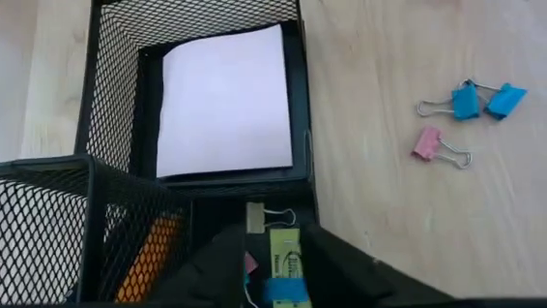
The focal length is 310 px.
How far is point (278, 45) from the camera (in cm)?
16.7
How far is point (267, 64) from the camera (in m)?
0.167
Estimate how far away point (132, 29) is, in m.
0.177
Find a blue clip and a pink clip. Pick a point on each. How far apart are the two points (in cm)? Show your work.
Blue clip: at (509, 96), depth ≈ 14.4 cm
Pink clip: at (425, 149), depth ≈ 15.2 cm
Offset across the image ≈ 4.3 cm
Depth offset = 15.2 − 14.4 = 0.8 cm
Straight-line distance = √(offset across the image² + depth offset²) = √(4.3² + 0.8²) = 4.4 cm
